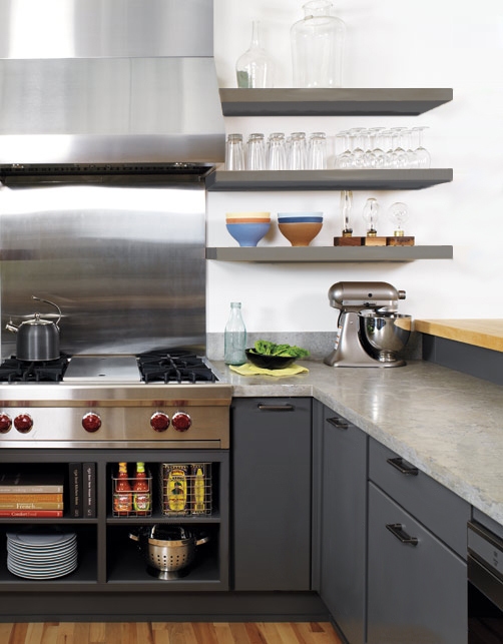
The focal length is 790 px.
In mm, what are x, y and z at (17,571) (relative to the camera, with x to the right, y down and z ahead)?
(-837, 892, 2822)

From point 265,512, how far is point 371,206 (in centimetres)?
136

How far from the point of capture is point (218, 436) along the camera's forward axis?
2779 mm

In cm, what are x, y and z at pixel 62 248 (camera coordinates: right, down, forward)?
(-82, -32, 341)

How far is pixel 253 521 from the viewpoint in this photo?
2.82 m

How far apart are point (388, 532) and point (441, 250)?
5.13 ft

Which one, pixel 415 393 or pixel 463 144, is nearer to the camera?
pixel 415 393

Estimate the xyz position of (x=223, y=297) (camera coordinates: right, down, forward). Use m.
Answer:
(-0.12, -0.11, 3.48)

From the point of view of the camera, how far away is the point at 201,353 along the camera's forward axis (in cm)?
349

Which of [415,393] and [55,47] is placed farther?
[55,47]

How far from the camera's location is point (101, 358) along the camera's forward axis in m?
3.37

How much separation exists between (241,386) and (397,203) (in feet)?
3.81

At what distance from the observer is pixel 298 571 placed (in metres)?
2.84

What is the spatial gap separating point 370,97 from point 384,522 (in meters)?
1.83

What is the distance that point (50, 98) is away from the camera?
115 inches

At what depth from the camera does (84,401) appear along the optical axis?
2713 mm

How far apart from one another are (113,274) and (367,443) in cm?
164

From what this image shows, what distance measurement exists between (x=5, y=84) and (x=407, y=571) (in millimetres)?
2240

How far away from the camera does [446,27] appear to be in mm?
3461

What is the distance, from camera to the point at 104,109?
9.55 feet

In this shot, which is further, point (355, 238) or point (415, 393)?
point (355, 238)
